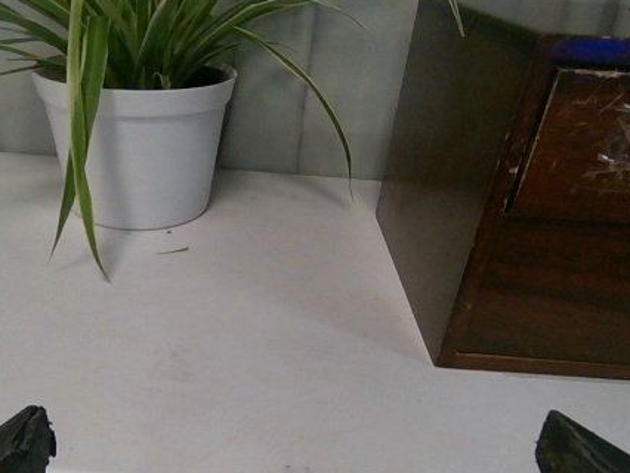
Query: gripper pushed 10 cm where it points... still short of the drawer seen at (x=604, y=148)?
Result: Yes.
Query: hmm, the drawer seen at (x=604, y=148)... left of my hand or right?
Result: Right.
